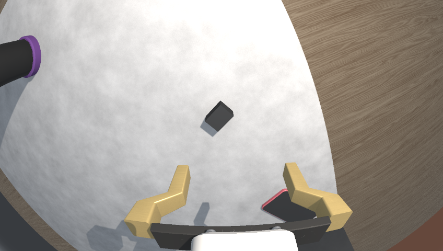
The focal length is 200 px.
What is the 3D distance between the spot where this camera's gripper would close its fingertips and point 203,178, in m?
0.242

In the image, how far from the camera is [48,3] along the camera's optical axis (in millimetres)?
217

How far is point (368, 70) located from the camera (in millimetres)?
1040

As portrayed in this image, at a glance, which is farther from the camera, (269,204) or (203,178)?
(269,204)

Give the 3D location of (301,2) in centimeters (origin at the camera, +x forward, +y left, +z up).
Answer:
(89.0, -45.0, 68.7)

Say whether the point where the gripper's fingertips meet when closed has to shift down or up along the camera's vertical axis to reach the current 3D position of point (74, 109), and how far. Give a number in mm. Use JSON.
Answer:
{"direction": "up", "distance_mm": 67}

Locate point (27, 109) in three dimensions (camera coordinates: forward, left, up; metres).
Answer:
(0.310, 0.468, 0.037)

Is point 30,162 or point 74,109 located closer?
point 74,109

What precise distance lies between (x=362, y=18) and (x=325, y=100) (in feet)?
2.019

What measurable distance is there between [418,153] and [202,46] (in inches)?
97.74

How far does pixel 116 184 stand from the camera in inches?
15.41

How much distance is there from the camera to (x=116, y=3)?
23.6 centimetres

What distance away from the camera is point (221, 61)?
282 mm

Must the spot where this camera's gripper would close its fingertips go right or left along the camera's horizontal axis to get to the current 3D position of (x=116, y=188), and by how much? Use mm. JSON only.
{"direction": "left", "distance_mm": 257}

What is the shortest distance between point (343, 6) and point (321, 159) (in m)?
1.082

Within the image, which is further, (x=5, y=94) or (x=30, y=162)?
(x=30, y=162)

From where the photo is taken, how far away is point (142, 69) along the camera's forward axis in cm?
28.5

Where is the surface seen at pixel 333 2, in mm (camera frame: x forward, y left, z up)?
(870, -667, 728)

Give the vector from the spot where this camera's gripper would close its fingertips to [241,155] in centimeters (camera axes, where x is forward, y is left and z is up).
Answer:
(20.3, -2.4, -1.9)

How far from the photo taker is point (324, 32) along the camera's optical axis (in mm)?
957

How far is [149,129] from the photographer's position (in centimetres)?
33.1

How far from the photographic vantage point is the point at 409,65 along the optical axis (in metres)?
0.989

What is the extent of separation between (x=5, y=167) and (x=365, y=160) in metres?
2.261

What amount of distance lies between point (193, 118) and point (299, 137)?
0.627 feet

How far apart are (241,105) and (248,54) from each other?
0.269ft
